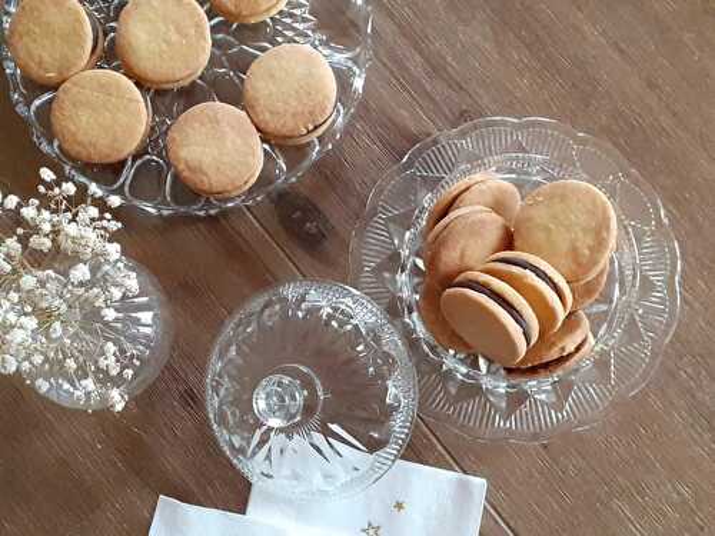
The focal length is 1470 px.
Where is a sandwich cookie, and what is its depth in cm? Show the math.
Position in the image: (568, 227)
Edge pixels: (524, 202), (609, 253)
Span in the image = sqrt((609 - 524)^2 + (253 - 202)^2) = 99 px
Actual span ≈ 5.2 cm
Distance from the camera = focal length * actual span / span in the image = 1470 * 5.2 / 99 = 77.2 cm
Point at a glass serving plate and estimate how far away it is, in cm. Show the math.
Position in the image: (611, 318)
Edge pixels: (413, 149), (622, 398)
Span in the image = sqrt((622 - 413)^2 + (398 - 149)^2) = 325 px
Actual span ≈ 17.9 cm
Distance from the camera = focal length * actual span / span in the image = 1470 * 17.9 / 325 = 81.0 cm
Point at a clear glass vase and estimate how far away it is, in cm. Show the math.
Position in the image: (102, 339)
Edge pixels: (57, 403), (148, 272)
Span in the image = sqrt((148 - 57)^2 + (403 - 272)^2) = 160 px
Actual span ≈ 8.6 cm
Distance from the camera = focal length * actual span / span in the image = 1470 * 8.6 / 160 = 79.0 cm
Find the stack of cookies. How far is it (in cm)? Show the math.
Position in the image: (516, 270)
Edge pixels: (471, 352), (566, 180)
Span in the image = sqrt((566 - 471)^2 + (352 - 180)^2) = 196 px
Actual span ≈ 10.2 cm
Distance from the camera = focal length * actual span / span in the image = 1470 * 10.2 / 196 = 76.5 cm
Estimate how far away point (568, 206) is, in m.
0.770
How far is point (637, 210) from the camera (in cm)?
81.4
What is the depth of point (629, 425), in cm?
83.1
